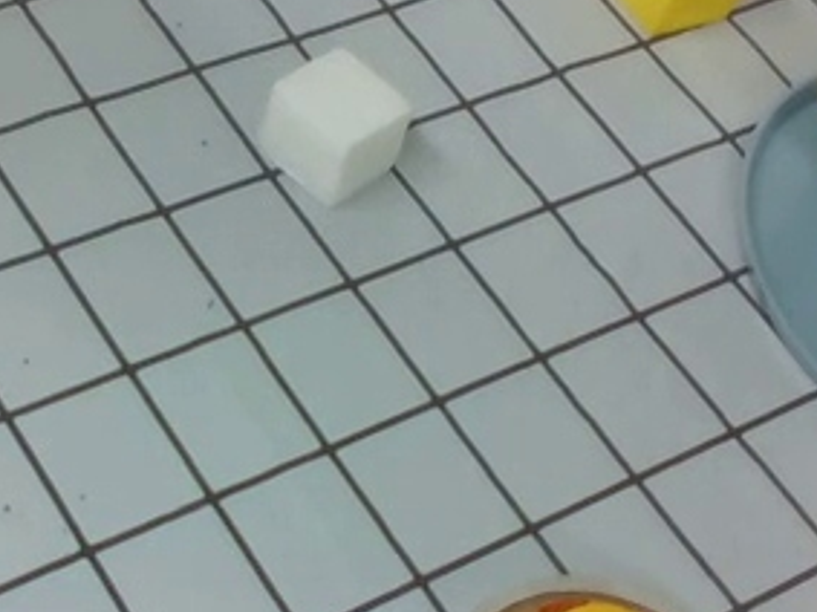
1. What's the actual width across the white cube at (x=333, y=134), in centimetres? Round it. Digits only.
4
2. So how far away from us is the white cube at (x=333, y=134) in this picture, in centimetres? Round it. Digits only.
50
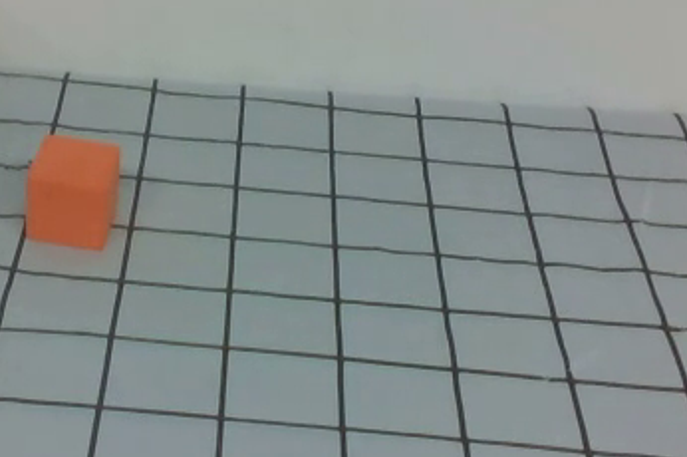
3. What's the actual width across the orange block at (x=70, y=203), in centimetres? Round it. Digits only.
4
4. So how far away from us is the orange block at (x=70, y=203) in this picture, in centimetres? Round it. Digits only.
51
